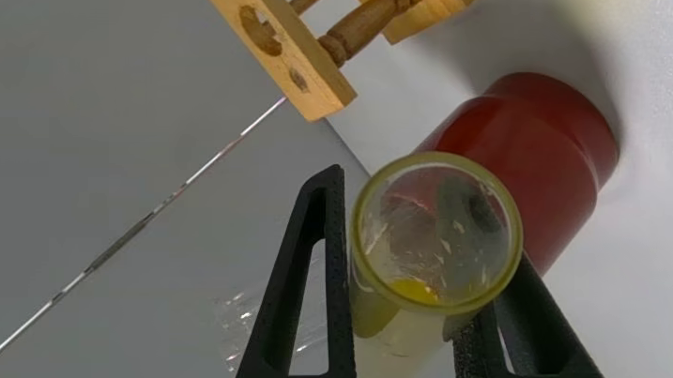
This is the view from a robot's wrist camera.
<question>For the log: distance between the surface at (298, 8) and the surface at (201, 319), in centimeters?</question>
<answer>About 25.0 centimeters, straight-line.</answer>
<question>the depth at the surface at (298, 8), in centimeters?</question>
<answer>Roughly 27.2 centimeters.</answer>
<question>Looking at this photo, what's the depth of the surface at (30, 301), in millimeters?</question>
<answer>The depth is 390 millimeters.</answer>
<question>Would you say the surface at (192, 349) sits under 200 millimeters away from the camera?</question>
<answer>no</answer>
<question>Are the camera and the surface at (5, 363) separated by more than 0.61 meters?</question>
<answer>no</answer>
